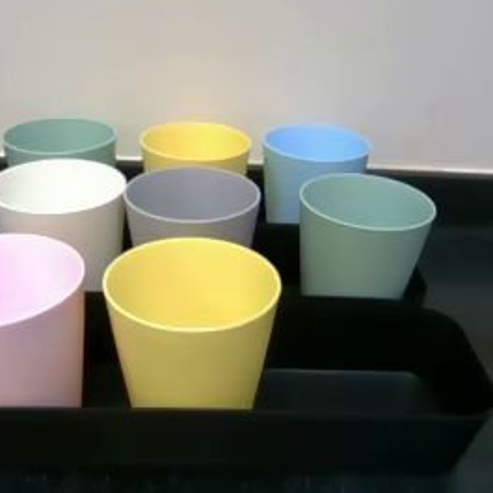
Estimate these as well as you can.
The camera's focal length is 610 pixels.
Which of the two gets the larger horizontal pixel coordinate, the blue cup at (335, 144) or the stored yellow cup at (190, 289)?
the blue cup
With x counting up from the image's left edge, would assigning the stored yellow cup at (190, 289)'s x to the blue cup at (335, 144) by mistake give an x that is too small or too large?
too small
If the photo were rotated 90 degrees clockwise, which would be further left: the green cup at (356, 229) or the blue cup at (335, 144)?
the green cup
